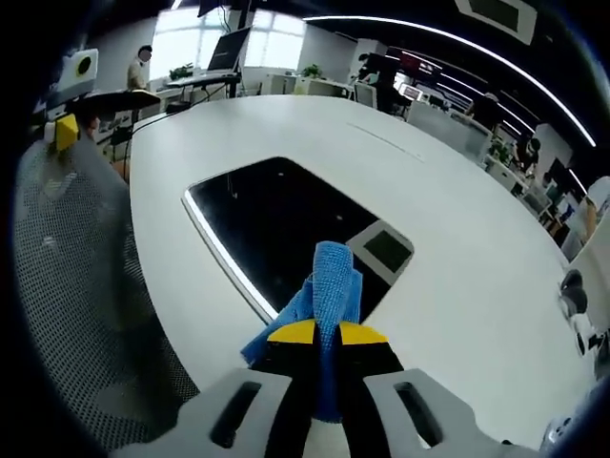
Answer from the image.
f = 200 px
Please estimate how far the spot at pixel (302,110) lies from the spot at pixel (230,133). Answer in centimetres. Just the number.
34.4

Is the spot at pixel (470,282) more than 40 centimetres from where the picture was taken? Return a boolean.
false

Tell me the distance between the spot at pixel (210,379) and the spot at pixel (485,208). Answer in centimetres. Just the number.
57.0

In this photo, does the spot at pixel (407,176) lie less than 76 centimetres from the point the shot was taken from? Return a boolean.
true

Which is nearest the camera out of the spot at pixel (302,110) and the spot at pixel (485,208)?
spot at pixel (485,208)

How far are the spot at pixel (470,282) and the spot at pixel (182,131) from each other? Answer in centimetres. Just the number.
59.1

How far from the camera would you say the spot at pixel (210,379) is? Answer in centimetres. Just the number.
8.6

